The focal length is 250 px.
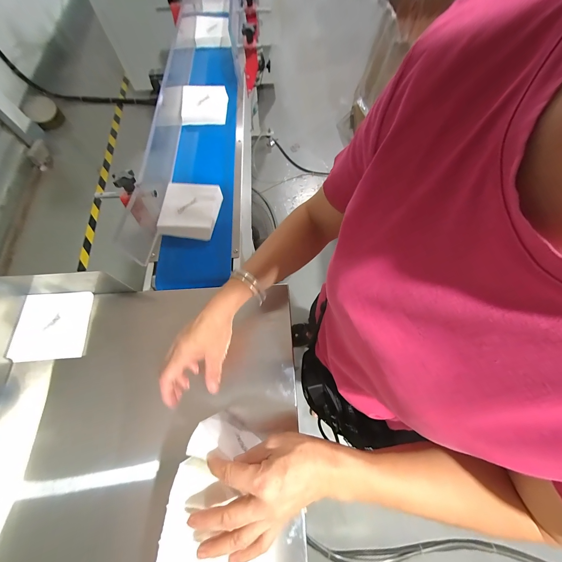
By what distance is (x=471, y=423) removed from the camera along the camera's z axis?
17.6cm

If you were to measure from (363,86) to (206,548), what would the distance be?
2.086 meters

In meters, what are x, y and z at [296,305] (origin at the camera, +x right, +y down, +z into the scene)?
(0.084, 0.135, 1.334)

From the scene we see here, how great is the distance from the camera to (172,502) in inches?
10.68

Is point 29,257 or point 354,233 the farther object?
point 29,257

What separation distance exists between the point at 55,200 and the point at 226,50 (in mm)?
1550

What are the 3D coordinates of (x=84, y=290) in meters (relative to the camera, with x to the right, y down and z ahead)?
(-0.377, 0.018, 0.474)

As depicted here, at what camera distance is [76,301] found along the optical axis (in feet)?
1.555

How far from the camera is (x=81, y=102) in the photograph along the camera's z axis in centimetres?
186.6

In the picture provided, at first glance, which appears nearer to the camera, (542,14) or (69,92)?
(542,14)

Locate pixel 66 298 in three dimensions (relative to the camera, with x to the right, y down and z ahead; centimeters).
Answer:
(-40.8, 3.4, 47.0)

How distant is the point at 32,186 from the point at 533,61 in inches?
87.01

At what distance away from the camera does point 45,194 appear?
1.578 m

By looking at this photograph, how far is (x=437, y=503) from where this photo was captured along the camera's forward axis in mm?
249

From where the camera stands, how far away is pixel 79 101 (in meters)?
1.860

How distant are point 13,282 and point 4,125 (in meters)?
1.880

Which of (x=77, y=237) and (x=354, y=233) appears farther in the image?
(x=77, y=237)

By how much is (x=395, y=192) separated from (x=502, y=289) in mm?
97

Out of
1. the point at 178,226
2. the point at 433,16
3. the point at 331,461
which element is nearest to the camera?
the point at 331,461

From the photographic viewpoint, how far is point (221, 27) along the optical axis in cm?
83.5

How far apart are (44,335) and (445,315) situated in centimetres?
61.5

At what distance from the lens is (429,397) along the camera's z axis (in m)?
0.193

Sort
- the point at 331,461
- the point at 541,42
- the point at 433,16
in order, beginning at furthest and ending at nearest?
the point at 433,16 → the point at 331,461 → the point at 541,42
